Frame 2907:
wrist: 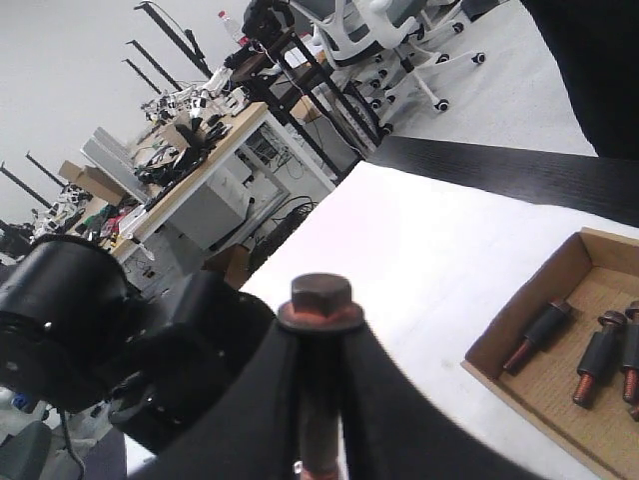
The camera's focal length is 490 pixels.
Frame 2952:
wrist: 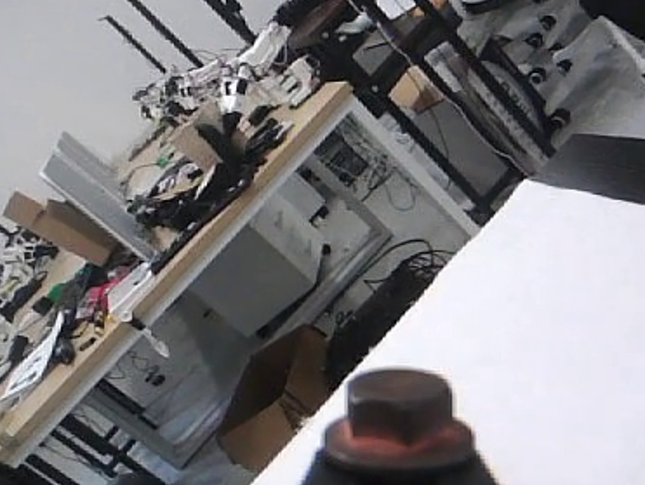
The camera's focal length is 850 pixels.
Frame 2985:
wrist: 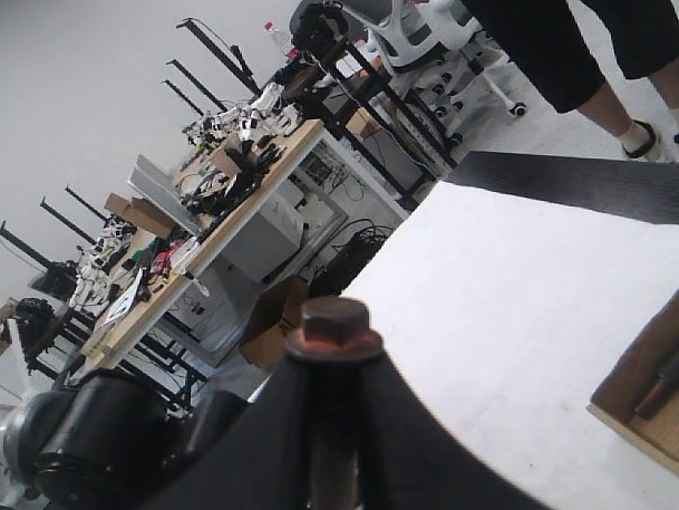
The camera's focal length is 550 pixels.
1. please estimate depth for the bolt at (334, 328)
0.10 meters
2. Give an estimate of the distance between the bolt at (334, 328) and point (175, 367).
3.44 meters
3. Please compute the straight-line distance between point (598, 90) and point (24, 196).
4.37 meters
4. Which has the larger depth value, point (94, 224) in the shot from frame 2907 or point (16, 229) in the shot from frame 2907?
Point (16, 229) in the shot from frame 2907
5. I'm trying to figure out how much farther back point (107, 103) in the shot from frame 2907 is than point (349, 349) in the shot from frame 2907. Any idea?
4.34 meters
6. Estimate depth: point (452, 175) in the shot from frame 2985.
0.88 meters
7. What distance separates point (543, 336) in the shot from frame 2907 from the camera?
0.40 meters
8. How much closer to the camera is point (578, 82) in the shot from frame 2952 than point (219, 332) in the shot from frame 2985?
0.60 meters
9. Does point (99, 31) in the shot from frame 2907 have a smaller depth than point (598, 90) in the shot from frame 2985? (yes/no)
No
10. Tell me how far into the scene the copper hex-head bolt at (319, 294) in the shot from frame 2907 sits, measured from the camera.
0.10 meters
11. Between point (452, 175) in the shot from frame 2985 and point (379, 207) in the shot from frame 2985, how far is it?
2.11 meters
